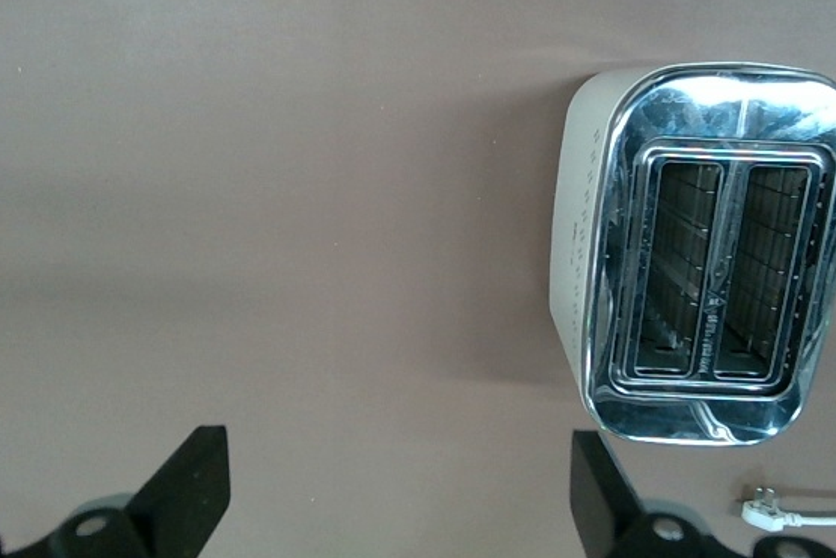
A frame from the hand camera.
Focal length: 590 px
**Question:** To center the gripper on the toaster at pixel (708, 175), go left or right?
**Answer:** right

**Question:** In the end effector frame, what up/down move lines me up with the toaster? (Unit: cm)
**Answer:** 7.0 centimetres up

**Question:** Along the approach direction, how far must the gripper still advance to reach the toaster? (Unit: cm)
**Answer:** approx. 20.2 centimetres

